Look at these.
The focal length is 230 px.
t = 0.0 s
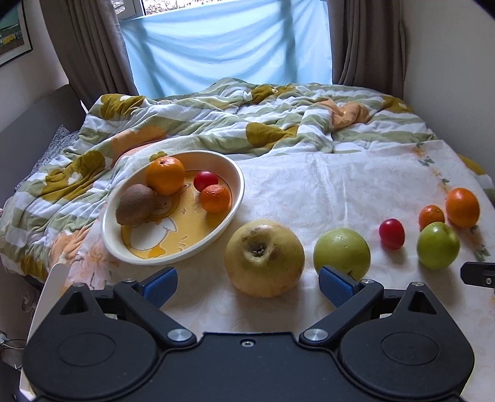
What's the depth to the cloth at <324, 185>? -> The estimated depth of the cloth at <324, 185> from the camera is 0.291 metres.
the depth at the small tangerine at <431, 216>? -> The small tangerine at <431, 216> is at a depth of 0.202 metres.
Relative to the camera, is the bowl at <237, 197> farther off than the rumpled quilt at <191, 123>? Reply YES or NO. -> NO
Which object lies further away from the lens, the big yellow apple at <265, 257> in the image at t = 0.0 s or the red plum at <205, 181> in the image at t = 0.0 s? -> Depth comparison of the big yellow apple at <265, 257> in the image at t = 0.0 s and the red plum at <205, 181> in the image at t = 0.0 s: the farther is the red plum.
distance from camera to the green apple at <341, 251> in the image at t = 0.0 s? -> The distance from the camera to the green apple at <341, 251> in the image at t = 0.0 s comes out to 0.178 metres.
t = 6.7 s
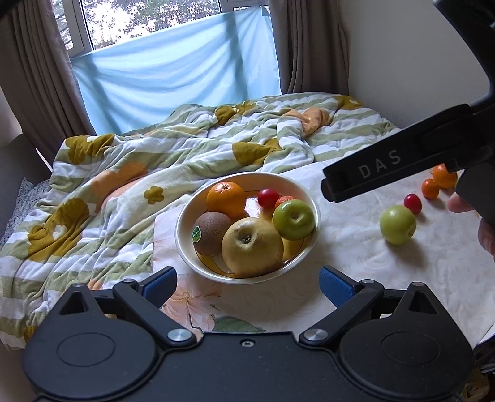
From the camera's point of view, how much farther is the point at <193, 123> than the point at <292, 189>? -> The depth gap between the point at <292, 189> and the farther point at <193, 123> is 0.680 metres.
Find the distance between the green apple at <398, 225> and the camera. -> The z-distance from the camera to the green apple at <398, 225> is 0.246 metres.
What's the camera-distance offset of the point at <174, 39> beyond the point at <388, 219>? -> Relative to the camera, the point at <174, 39> is deeper than the point at <388, 219> by 0.764 metres.
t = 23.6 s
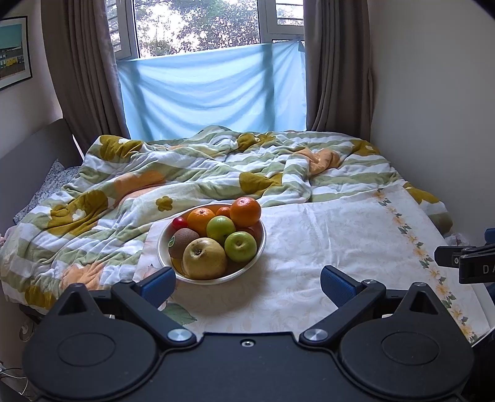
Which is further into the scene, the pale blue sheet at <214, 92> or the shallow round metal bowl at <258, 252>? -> Of the pair the pale blue sheet at <214, 92> and the shallow round metal bowl at <258, 252>, the one farther out is the pale blue sheet.
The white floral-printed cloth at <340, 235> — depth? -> Judging by eye, the white floral-printed cloth at <340, 235> is 0.423 metres from the camera.
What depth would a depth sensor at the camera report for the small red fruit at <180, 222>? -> From the viewpoint of this photo, the small red fruit at <180, 222> is 0.423 metres away.
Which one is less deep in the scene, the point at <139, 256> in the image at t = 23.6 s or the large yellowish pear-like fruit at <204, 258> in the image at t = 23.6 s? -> For the point at <139, 256> in the image at t = 23.6 s versus the large yellowish pear-like fruit at <204, 258> in the image at t = 23.6 s, closer to the camera is the large yellowish pear-like fruit at <204, 258> in the image at t = 23.6 s.
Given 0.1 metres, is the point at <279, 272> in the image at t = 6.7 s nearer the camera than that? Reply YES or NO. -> NO
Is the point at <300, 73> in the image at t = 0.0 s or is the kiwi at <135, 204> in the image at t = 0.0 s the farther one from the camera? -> Comparing the point at <300, 73> in the image at t = 0.0 s with the kiwi at <135, 204> in the image at t = 0.0 s, the object at greater depth is the point at <300, 73> in the image at t = 0.0 s.
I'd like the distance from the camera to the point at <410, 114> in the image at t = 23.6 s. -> The estimated depth of the point at <410, 114> in the image at t = 23.6 s from the camera is 0.877 metres.
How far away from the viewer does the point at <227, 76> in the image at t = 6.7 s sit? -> From the lens, the point at <227, 76> in the image at t = 6.7 s is about 1.288 metres away.
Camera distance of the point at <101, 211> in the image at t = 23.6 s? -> Measured from the camera, the point at <101, 211> in the image at t = 23.6 s is 0.854 metres away.
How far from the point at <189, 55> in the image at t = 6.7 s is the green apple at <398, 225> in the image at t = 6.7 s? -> The green apple at <398, 225> in the image at t = 6.7 s and the point at <189, 55> in the image at t = 6.7 s sit about 1.428 metres from each other.
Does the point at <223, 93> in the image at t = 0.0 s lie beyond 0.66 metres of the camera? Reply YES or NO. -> YES
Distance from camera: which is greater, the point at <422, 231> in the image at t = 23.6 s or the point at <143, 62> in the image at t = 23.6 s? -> Depth comparison of the point at <422, 231> in the image at t = 23.6 s and the point at <143, 62> in the image at t = 23.6 s: the farther is the point at <143, 62> in the image at t = 23.6 s.
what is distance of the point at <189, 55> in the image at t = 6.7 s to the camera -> The estimated depth of the point at <189, 55> in the image at t = 6.7 s from the camera is 1.120 metres.
